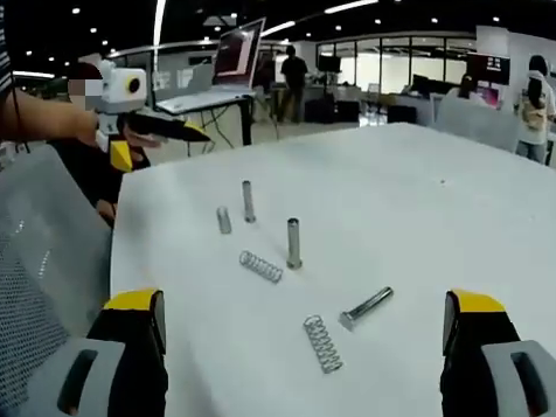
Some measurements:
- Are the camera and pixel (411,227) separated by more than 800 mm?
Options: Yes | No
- No
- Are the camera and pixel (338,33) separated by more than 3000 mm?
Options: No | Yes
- Yes
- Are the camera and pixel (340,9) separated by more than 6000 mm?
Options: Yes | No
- No
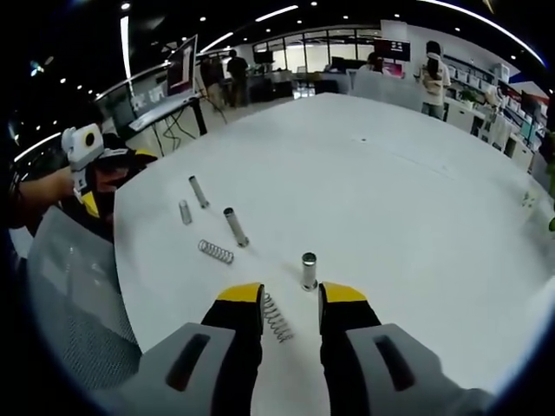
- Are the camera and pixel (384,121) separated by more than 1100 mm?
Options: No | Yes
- No
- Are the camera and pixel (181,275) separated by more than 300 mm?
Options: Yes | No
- No
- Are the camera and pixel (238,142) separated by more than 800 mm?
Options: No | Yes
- No
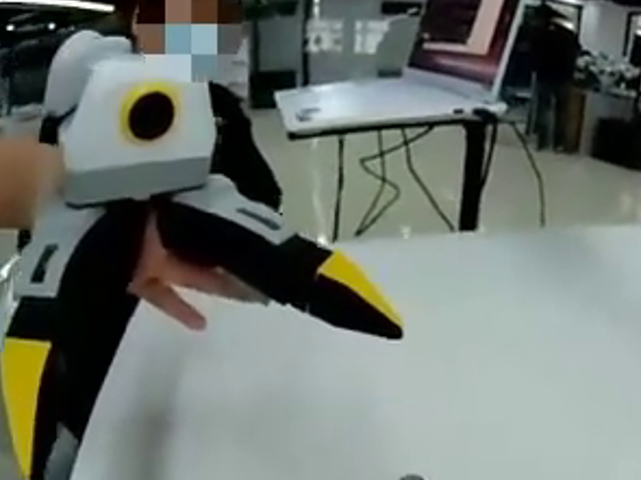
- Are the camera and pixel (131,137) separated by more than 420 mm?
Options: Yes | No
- No
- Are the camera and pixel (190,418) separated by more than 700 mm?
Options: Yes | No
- No
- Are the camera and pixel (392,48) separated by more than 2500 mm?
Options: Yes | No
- Yes
